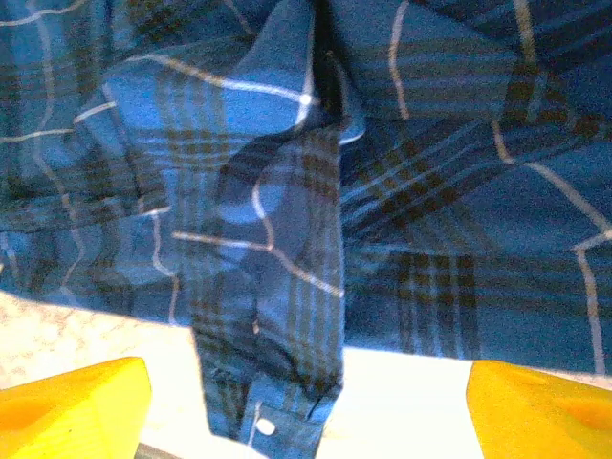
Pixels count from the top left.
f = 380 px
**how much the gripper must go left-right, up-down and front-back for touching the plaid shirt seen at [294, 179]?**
left by 0.8 cm, up by 1.6 cm, forward by 11.7 cm

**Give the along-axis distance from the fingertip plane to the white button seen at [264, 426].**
10.5 cm

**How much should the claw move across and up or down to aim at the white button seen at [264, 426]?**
left by 3.0 cm, down by 15.2 cm

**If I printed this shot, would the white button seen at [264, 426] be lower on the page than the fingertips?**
yes

